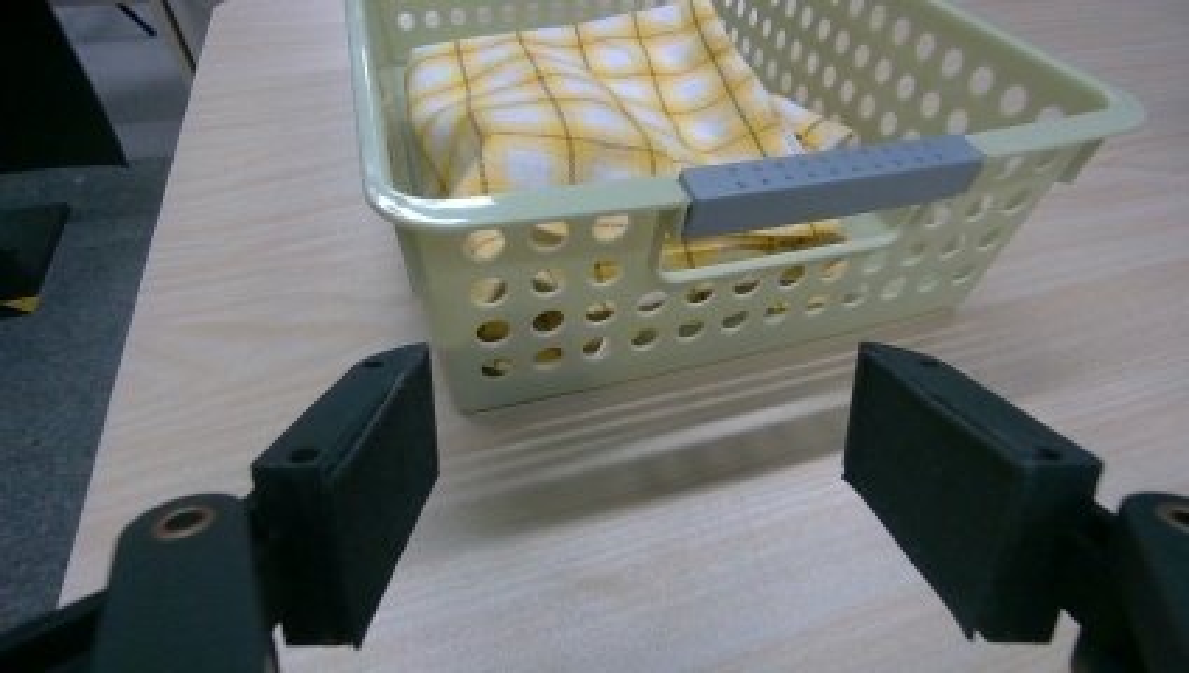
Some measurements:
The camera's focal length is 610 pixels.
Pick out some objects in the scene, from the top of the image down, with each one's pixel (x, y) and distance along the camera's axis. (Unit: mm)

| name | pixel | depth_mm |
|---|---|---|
| yellow plaid cloth | [660, 91] | 276 |
| green plastic basket | [528, 295] | 154 |

